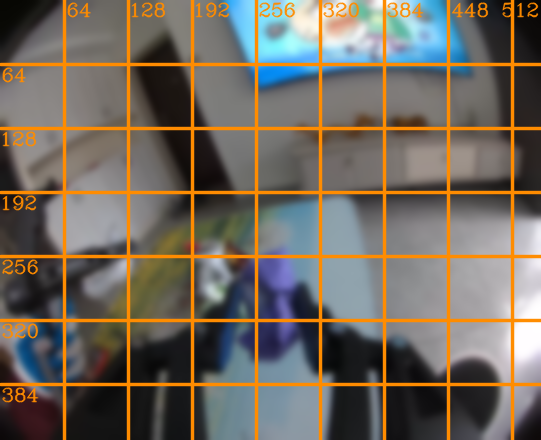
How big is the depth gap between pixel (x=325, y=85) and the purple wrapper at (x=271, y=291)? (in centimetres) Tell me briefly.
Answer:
Roughly 87.9 centimeters farther from the camera.
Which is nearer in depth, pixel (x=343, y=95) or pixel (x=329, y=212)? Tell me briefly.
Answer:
The nearer one is pixel (x=329, y=212).
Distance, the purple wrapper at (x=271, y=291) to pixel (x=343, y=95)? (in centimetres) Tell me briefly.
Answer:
Straight line: 133.4 centimeters.
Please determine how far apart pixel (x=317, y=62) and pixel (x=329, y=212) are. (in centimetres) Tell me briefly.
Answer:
Best guess: 105.5 centimeters.
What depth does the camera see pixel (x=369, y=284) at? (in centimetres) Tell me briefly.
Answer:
The depth is 25.9 centimeters.
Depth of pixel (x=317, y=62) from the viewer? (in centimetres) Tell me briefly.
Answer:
86.4 centimeters from the camera.
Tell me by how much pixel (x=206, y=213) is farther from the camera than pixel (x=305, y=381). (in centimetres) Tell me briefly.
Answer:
It's 163.6 centimeters farther away.
